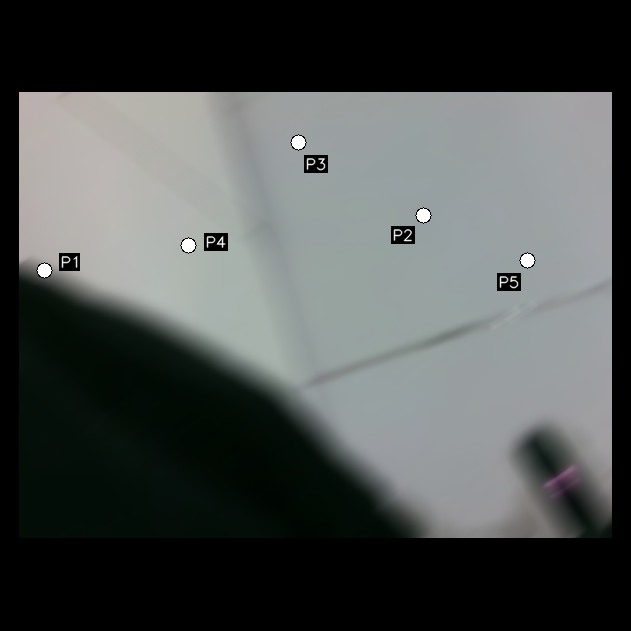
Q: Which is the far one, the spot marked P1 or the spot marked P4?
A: That would be the spot marked P4.
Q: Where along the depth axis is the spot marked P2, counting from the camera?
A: I'd say 0.733 m.
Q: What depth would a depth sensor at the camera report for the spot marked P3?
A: 0.772 m, roughly.
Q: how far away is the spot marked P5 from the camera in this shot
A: 0.705 m.
